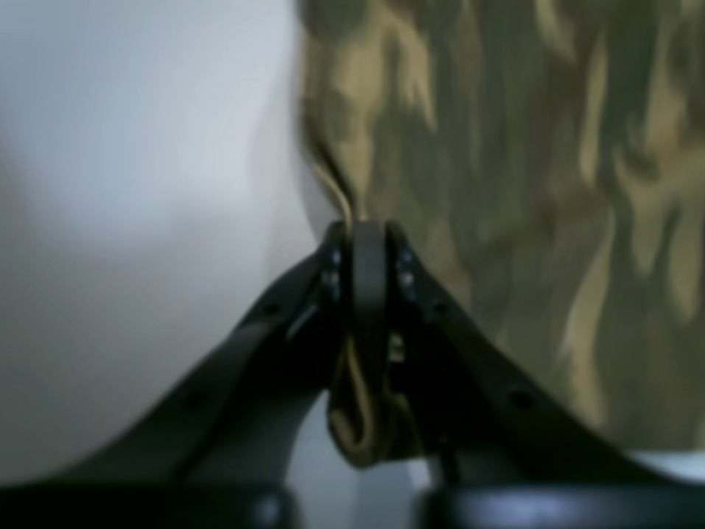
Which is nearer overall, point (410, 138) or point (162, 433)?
point (162, 433)

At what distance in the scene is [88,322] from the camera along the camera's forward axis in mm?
155

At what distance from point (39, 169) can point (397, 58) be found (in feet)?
0.477

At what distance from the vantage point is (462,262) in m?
0.130

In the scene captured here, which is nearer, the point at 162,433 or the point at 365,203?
the point at 162,433

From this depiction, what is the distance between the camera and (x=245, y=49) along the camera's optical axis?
14.6cm

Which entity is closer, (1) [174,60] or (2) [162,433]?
(2) [162,433]

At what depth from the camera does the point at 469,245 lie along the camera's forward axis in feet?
0.429

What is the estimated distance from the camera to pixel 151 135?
0.151 meters

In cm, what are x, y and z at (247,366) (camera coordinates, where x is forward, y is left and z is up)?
(6.8, 1.8, -1.7)

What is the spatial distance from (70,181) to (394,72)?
130 millimetres

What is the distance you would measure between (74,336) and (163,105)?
95mm

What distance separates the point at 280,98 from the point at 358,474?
0.133 meters

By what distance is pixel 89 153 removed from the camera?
156 mm

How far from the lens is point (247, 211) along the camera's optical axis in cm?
14.4

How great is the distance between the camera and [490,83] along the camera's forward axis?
135mm

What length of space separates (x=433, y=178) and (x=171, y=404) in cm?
10.3

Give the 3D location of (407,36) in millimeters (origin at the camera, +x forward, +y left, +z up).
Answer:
(135, -19, 77)

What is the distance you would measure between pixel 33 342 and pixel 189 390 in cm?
13.9

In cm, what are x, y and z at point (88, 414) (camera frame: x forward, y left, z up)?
(15.4, 10.1, -5.8)

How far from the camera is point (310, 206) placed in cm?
13.9
